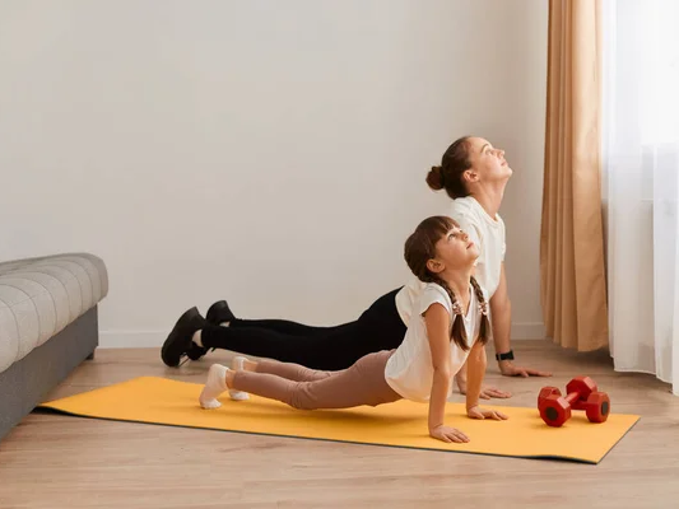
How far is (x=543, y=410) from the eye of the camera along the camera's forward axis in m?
2.43

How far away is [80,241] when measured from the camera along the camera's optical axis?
12.4 ft

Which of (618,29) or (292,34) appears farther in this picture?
(292,34)

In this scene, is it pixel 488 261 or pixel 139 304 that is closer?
pixel 488 261

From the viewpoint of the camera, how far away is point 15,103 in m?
3.71

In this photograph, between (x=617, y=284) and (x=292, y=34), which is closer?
(x=617, y=284)

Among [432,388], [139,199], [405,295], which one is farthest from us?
[139,199]

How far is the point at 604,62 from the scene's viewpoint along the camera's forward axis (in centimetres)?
320

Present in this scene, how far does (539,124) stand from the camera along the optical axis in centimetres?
390

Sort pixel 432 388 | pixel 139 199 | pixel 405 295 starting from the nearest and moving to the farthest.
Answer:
pixel 432 388
pixel 405 295
pixel 139 199

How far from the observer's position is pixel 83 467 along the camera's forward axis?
2.16 metres

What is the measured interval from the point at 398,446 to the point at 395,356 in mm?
237

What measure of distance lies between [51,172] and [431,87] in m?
1.58

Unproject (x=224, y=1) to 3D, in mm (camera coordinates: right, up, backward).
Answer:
(-460, 1014, -3758)

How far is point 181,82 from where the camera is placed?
377cm

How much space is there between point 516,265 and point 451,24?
40.7 inches

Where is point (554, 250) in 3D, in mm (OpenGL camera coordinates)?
(817, 17, -3563)

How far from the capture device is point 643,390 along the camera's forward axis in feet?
9.53

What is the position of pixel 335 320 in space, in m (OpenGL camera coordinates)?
(-0.02, -0.27, -3.88)

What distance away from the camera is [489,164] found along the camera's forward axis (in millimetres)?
2906

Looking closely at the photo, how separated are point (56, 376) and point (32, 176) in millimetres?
1200

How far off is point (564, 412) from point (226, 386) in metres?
0.92

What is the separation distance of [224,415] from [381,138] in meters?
1.64
